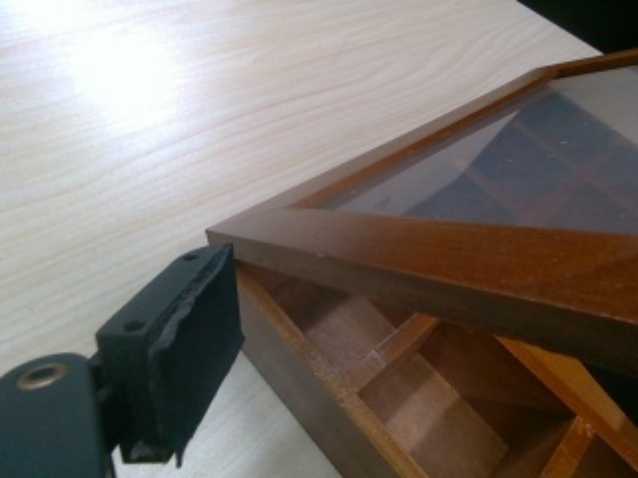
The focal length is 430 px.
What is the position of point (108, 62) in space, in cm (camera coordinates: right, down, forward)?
(-14.0, -11.8, 30.1)

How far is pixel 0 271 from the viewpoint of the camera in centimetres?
20.1

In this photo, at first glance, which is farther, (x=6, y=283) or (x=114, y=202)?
(x=114, y=202)

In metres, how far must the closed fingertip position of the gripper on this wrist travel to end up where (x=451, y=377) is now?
0.107

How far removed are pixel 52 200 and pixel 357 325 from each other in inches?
6.49

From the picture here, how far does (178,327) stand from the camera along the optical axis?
69mm

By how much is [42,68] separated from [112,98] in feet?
0.162

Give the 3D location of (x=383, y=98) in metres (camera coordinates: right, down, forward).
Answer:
(0.051, -0.109, 0.333)

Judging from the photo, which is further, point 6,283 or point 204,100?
point 204,100

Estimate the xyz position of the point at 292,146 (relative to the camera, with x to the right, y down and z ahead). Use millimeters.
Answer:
(-17, -60, 282)

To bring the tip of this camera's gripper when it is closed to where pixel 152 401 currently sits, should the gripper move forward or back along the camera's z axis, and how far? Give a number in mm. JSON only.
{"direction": "back", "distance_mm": 47}

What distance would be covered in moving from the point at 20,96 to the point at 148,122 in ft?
0.237

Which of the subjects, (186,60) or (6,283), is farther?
(186,60)

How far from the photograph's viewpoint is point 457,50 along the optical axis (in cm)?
40.6

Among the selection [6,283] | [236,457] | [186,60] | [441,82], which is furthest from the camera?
[441,82]

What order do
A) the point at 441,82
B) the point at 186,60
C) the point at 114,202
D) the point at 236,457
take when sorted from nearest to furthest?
the point at 236,457, the point at 114,202, the point at 186,60, the point at 441,82

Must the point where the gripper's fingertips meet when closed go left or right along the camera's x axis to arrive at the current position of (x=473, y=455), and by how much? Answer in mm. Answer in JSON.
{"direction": "right", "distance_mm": 46}

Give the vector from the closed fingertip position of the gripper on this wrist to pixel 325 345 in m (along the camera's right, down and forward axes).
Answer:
(-0.016, 0.041, 0.085)

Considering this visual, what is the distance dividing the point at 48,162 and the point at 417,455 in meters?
0.235

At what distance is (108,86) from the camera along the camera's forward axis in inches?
11.28

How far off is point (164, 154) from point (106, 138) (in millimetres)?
34

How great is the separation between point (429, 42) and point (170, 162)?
11.04 inches

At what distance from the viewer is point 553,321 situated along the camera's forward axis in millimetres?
55

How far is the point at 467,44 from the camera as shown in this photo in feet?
1.373

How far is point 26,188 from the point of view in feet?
0.755

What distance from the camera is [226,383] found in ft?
0.609

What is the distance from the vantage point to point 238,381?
18.7 centimetres
